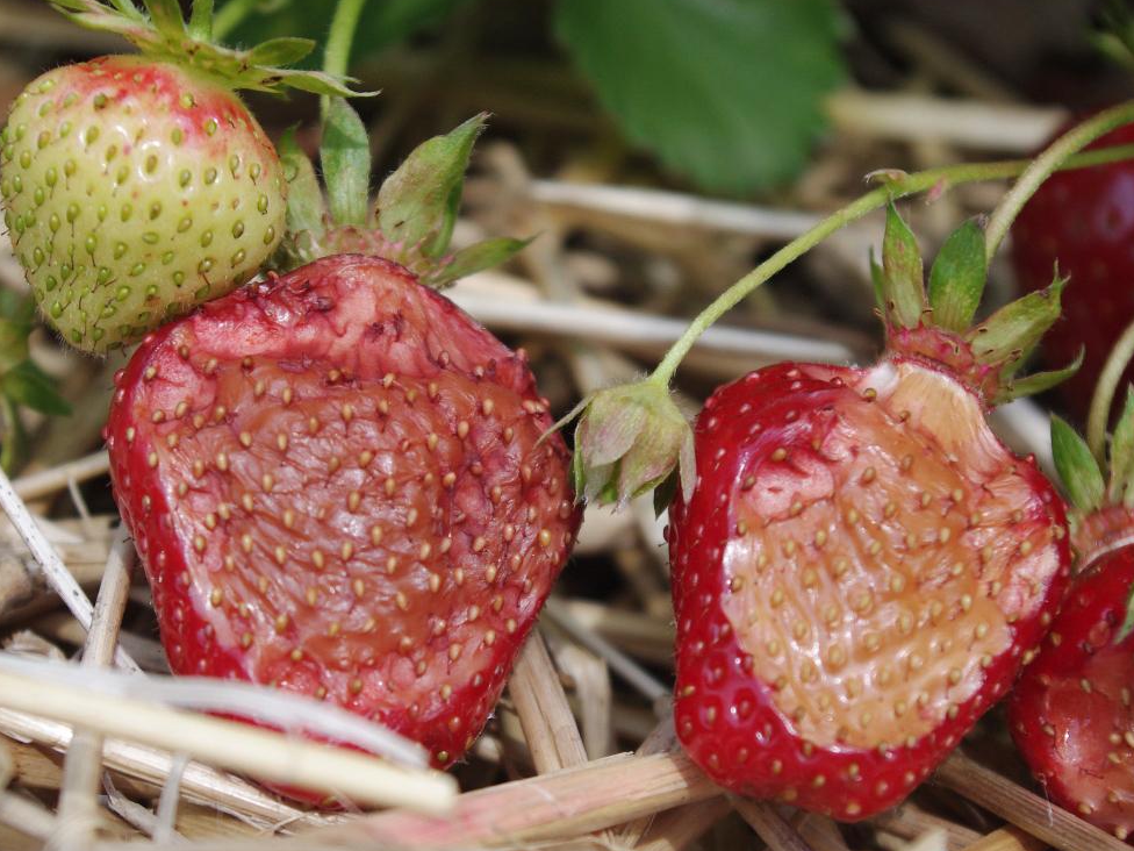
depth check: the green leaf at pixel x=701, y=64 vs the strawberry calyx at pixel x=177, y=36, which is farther the green leaf
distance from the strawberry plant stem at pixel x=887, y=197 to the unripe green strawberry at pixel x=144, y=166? 5.3 cm
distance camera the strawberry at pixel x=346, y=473 14.6 cm
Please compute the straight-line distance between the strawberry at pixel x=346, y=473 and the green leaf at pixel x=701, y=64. 9.2 cm
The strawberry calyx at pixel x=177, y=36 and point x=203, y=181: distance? 1.2 cm
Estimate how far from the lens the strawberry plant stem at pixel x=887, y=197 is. 15.0 cm
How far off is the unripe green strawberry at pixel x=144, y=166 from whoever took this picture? 14.4 cm
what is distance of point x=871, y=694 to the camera 14.2 cm
